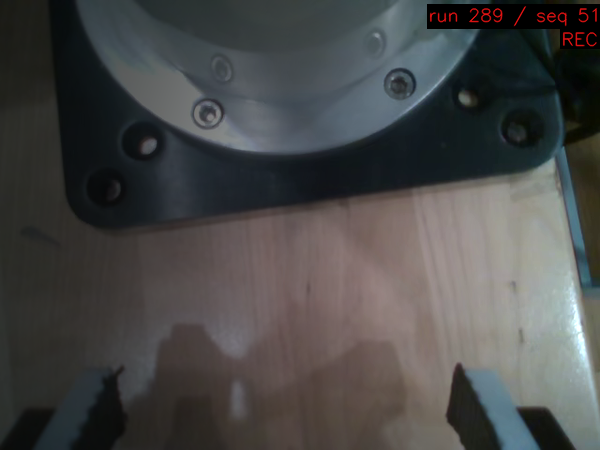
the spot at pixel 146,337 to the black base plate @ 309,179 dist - 2.7 inches
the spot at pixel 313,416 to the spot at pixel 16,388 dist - 3.5 inches
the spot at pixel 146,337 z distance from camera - 6.8 inches
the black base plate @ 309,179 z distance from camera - 6.7 inches
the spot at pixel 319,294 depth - 6.7 inches
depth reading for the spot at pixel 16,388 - 6.8 inches
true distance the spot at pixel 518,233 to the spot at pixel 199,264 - 3.8 inches
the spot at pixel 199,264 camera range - 6.8 inches
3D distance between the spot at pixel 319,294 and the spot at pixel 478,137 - 2.6 inches
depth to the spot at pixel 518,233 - 6.7 inches
